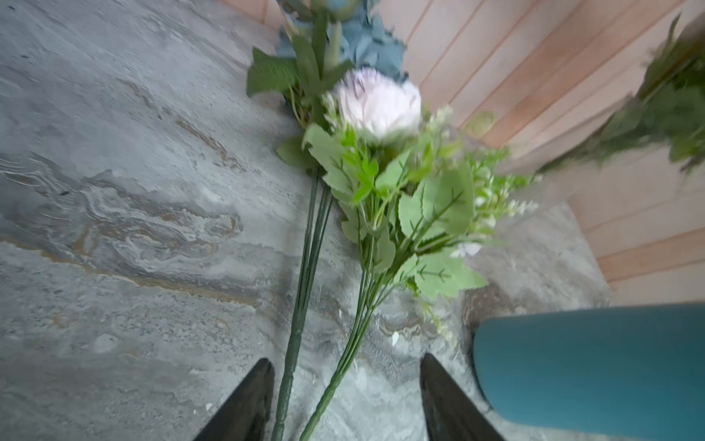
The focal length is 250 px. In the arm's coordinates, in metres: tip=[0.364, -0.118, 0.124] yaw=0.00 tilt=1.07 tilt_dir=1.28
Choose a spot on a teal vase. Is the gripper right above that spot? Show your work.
Teal vase: at (591, 367)
Going straight down, the gripper lands at: (272, 377)
Gap right in the image: about 0.217 m
Gap up in the image: about 0.004 m
Image right, in the arm's axes = (cos(yaw), sin(yaw)) = (cos(0.00), sin(0.00)) = (1.000, 0.000)
Image up, in the arm's axes = (-sin(yaw), cos(yaw)) = (0.000, 1.000)
Move = gap right * image right + gap up * image up = 0.217 * (1.000, 0.000) + 0.004 * (0.000, 1.000) = (0.217, 0.004) m
Goal = tip + move = (0.364, -0.118) + (0.217, 0.004) = (0.581, -0.114) m
Distance to move = sqrt(0.217^2 + 0.004^2) = 0.217 m
Lined up (within 0.02 m)? 0.217 >= 0.02, so no
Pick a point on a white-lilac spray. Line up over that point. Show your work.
White-lilac spray: at (378, 101)
Going straight down, the gripper lands at: (272, 377)
Gap right in the image: about 0.010 m
Gap up in the image: about 0.129 m
Image right, in the arm's axes = (cos(yaw), sin(yaw)) = (cos(0.00), sin(0.00)) = (1.000, 0.000)
Image up, in the arm's axes = (-sin(yaw), cos(yaw)) = (0.000, 1.000)
Move = gap right * image right + gap up * image up = 0.010 * (1.000, 0.000) + 0.129 * (0.000, 1.000) = (0.010, 0.129) m
Goal = tip + move = (0.364, -0.118) + (0.010, 0.129) = (0.374, 0.011) m
Distance to move = sqrt(0.010^2 + 0.129^2) = 0.129 m
Lined up before moving (within 0.02 m)? 0.129 >= 0.02, so no
